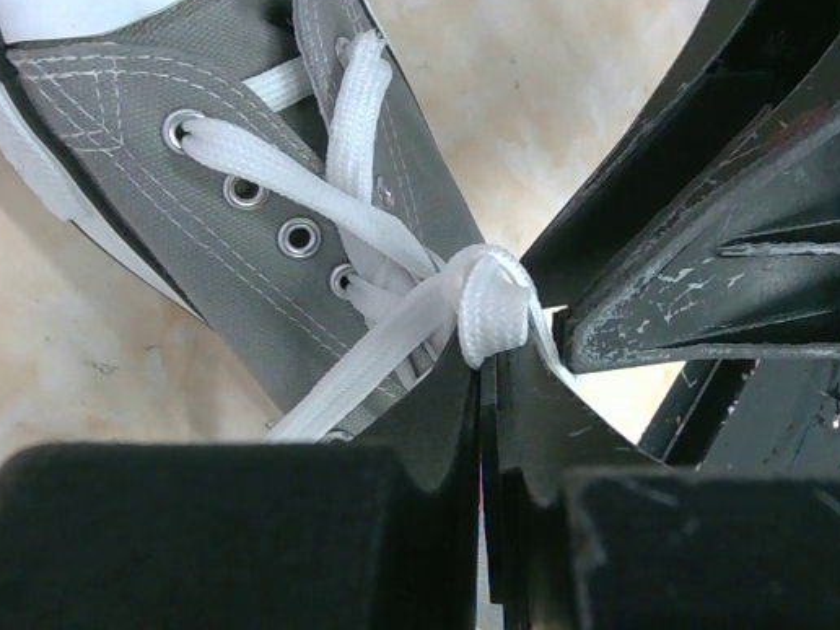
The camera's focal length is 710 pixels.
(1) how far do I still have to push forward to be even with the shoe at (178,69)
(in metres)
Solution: 0.031 m in the pointing direction.
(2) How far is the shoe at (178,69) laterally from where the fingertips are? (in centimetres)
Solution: 6.1 cm left.
